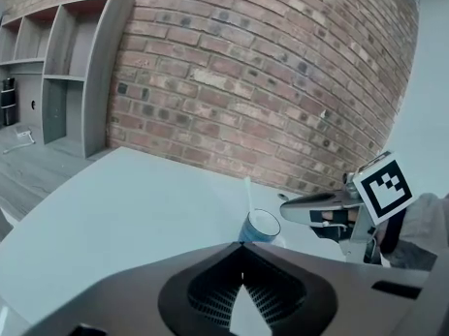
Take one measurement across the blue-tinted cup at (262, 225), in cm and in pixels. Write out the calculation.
True size: about 7.7 cm
Opposite edges: (243, 225), (280, 226)
Apparent size = sqrt((280 - 243)^2 + (226 - 225)^2) = 37 px
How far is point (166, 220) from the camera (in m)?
0.32
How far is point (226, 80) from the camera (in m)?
0.45
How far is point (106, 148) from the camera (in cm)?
47.4
